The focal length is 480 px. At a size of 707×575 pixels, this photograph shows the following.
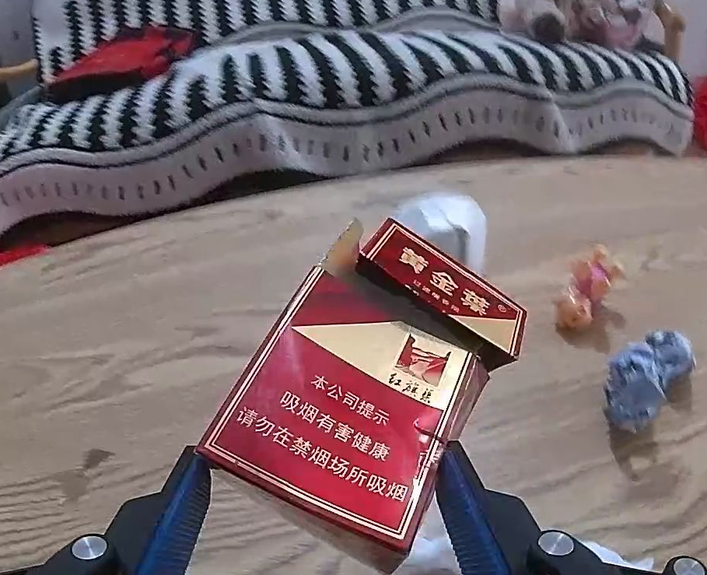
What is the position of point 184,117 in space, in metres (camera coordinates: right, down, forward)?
(-0.284, -0.299, 0.751)

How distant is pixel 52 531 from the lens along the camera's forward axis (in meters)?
0.20

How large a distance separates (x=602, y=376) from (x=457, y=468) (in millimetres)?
209

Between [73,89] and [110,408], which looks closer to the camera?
[110,408]

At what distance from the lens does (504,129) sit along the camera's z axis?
861mm

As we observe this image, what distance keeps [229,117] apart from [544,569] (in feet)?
2.64

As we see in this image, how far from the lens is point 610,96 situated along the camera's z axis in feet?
2.81

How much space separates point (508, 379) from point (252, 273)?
0.678ft

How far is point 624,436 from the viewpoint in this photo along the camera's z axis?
0.755 ft

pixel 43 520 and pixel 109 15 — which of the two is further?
pixel 109 15

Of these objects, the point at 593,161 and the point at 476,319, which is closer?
the point at 476,319

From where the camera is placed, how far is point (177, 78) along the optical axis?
32.14 inches

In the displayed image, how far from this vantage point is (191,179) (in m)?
0.79

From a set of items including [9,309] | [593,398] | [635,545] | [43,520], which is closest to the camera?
[635,545]

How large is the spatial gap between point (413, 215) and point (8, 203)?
0.81 m

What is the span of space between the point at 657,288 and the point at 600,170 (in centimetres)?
21.4

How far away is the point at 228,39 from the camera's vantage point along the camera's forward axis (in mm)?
1088

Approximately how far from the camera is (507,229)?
39.5 cm

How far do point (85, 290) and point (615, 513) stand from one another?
420mm

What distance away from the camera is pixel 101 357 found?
0.30m

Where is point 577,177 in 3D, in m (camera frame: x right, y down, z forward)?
(0.244, -0.123, 0.471)

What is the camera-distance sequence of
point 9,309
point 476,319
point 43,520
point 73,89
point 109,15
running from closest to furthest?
1. point 476,319
2. point 43,520
3. point 9,309
4. point 73,89
5. point 109,15

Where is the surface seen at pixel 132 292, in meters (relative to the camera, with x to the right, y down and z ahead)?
(-0.179, 0.002, 0.360)
